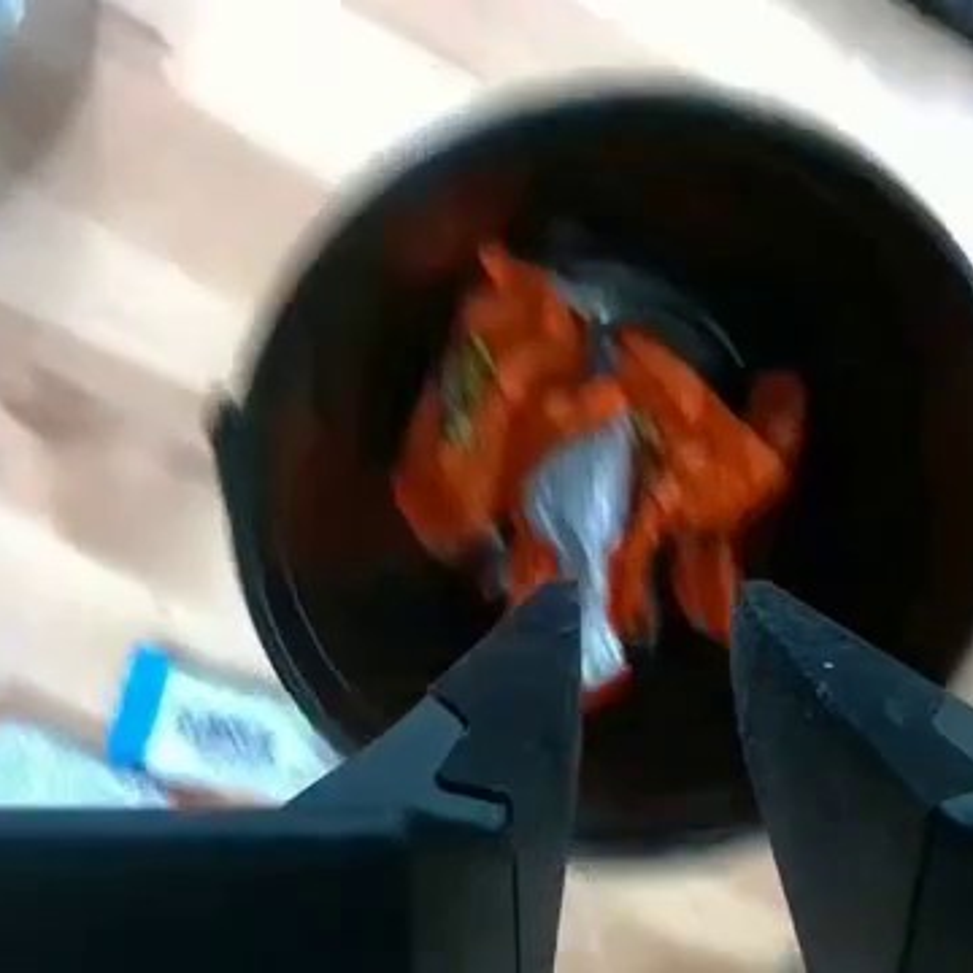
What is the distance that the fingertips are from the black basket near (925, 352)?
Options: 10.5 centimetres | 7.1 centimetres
10.5 centimetres
